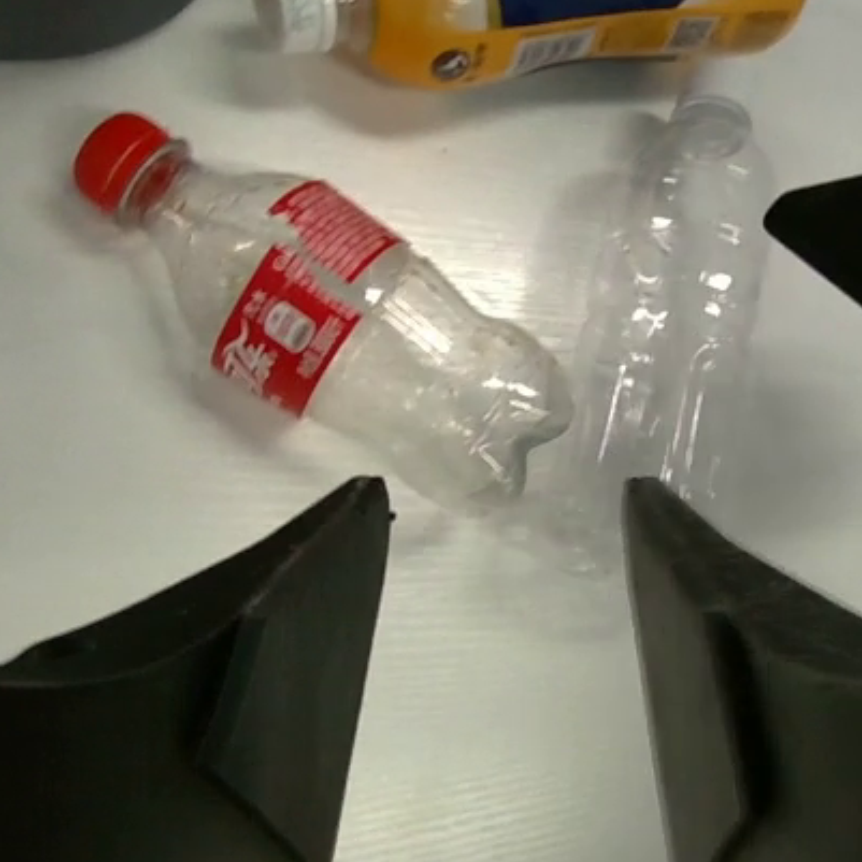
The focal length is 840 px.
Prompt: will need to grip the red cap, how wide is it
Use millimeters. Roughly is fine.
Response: I'd put it at 17 millimetres.

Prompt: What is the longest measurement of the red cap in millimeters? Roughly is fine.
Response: Somewhere around 26 millimetres.

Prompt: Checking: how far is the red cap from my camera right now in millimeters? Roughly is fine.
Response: Its depth is about 231 millimetres.

